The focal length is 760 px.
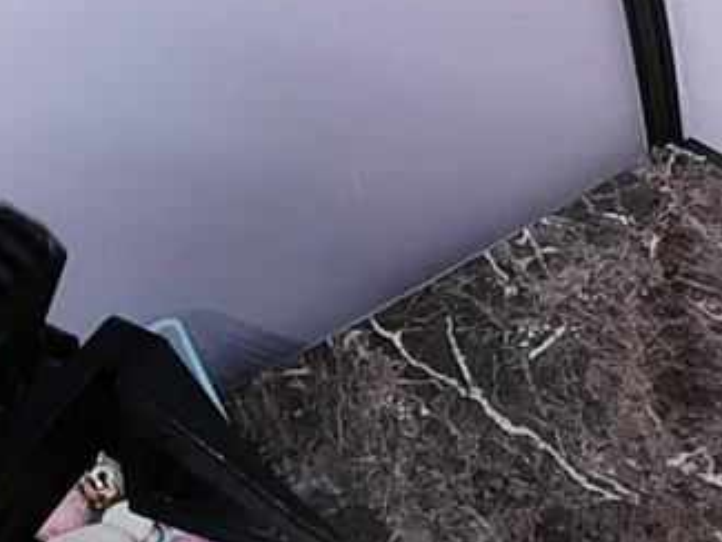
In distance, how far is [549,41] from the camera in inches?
26.21

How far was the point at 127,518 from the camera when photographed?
54.3 centimetres

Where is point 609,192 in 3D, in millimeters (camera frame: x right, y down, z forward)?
(232, -72, 682)

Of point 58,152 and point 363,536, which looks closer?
point 363,536

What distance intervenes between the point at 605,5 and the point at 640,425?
401 millimetres

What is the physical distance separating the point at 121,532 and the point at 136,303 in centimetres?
20.0

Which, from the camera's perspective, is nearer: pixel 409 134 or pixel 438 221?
pixel 409 134

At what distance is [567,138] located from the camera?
0.725m

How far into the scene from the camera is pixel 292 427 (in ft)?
1.942

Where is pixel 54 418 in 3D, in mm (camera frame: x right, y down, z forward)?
(-74, 37, 173)

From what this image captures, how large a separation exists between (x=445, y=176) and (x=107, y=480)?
15.57 inches

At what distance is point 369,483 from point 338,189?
0.257 m

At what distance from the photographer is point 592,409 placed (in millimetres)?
510

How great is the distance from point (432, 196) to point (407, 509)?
0.305 meters

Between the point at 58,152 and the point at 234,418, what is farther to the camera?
the point at 234,418

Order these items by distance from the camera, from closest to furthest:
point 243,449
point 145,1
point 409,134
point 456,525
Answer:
point 243,449
point 456,525
point 145,1
point 409,134

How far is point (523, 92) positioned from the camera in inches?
26.77

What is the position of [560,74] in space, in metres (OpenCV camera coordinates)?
(0.191, -0.183, 0.688)

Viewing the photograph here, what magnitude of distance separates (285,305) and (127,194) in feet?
0.603

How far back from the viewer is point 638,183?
0.679 meters

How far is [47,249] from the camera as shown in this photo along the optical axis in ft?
0.401

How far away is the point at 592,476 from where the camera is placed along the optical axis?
1.542ft

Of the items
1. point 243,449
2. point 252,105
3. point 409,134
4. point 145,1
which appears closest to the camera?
point 243,449
